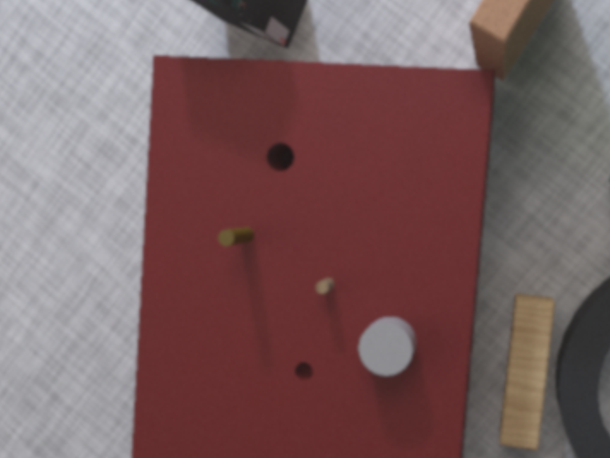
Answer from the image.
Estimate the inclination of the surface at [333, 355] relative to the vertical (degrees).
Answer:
About 90°
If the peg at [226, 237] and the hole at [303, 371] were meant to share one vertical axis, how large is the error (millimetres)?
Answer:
About 53mm
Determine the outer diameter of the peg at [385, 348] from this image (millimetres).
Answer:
About 18mm
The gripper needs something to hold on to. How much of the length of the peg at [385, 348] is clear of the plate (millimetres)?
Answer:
About 14mm
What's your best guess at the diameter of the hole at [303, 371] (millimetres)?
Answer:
About 7mm
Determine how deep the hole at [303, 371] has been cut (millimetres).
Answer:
About 6mm
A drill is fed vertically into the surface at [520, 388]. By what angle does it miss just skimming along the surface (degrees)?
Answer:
About 90°
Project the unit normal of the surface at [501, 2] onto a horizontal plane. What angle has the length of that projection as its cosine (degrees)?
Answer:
About 90°
